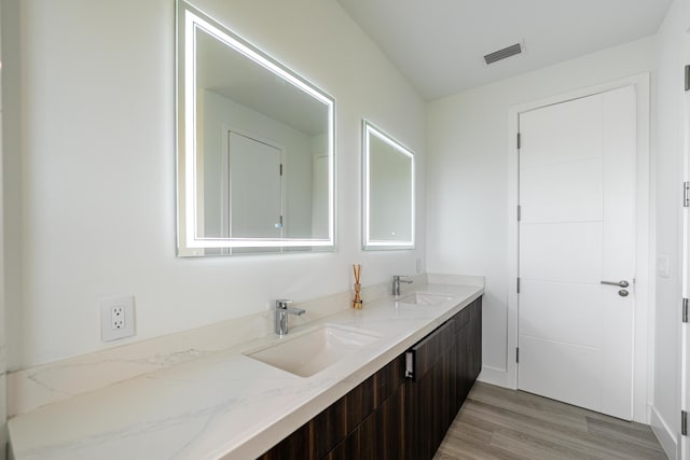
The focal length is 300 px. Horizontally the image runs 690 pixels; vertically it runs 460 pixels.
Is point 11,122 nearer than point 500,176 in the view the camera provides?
Yes

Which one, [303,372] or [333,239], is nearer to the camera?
[303,372]

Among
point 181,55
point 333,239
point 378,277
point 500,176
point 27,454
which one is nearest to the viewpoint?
point 27,454

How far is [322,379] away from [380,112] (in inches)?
73.5

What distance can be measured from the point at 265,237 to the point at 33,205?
0.73 m

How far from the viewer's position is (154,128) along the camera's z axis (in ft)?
3.07

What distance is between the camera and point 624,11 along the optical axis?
5.97 ft

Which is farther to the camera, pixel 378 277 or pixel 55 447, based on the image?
pixel 378 277

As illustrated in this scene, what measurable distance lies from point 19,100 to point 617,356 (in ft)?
10.7

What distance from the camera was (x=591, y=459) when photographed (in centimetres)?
169

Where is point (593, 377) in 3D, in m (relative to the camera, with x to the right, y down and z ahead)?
(1.82, 1.08, 2.19)

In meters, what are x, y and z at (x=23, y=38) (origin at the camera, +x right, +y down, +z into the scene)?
(-0.76, -0.45, 0.71)

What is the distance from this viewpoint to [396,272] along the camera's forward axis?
2.35 m

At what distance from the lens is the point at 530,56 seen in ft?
7.45

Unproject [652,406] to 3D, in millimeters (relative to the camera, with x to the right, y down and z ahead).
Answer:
(2022, 1162, 1966)

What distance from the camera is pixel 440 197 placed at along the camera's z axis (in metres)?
2.89

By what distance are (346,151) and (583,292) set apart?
2.05 metres

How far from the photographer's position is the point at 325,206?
5.44 ft

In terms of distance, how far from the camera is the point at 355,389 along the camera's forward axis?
95 centimetres

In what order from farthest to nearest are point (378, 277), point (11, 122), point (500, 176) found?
1. point (500, 176)
2. point (378, 277)
3. point (11, 122)

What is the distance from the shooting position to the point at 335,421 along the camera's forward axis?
0.86 m

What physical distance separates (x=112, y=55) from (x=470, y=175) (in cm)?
261

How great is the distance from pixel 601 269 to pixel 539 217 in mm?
544
